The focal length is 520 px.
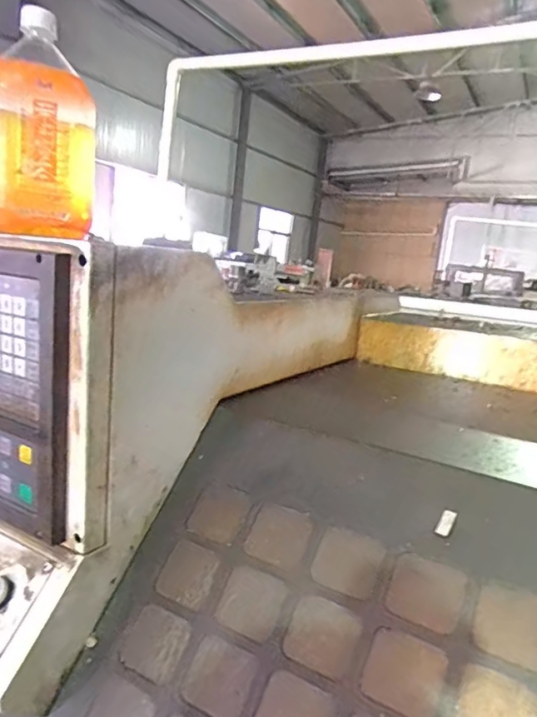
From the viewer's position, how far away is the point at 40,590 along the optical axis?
45.8cm

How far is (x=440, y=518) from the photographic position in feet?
1.508

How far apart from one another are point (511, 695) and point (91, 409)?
40.0 cm

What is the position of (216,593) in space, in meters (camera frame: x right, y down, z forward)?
(-0.050, 0.224, 0.488)

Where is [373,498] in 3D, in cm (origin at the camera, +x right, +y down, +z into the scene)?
(9.9, 13.3, 49.1)

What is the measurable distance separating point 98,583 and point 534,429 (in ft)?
1.867

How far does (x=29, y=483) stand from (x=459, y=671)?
0.403 meters

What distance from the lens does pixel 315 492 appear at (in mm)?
514

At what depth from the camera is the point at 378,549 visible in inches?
18.30

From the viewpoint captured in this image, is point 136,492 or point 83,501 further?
point 136,492

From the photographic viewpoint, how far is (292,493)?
0.521 metres

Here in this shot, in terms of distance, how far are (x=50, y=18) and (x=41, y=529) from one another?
0.491 metres

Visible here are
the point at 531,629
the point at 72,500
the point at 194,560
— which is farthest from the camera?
the point at 194,560

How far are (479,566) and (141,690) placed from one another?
12.36 inches

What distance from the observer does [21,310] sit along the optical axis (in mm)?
454

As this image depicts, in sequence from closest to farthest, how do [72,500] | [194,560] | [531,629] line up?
[531,629], [72,500], [194,560]

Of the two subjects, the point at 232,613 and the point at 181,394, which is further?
the point at 181,394

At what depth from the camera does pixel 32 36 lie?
1.520 feet

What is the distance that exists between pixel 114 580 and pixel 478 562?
339 mm

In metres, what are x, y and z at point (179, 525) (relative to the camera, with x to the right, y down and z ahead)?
(-0.094, 0.175, 0.540)

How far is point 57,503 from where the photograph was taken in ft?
1.536

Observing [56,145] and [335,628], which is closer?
[335,628]

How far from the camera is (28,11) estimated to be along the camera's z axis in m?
0.478
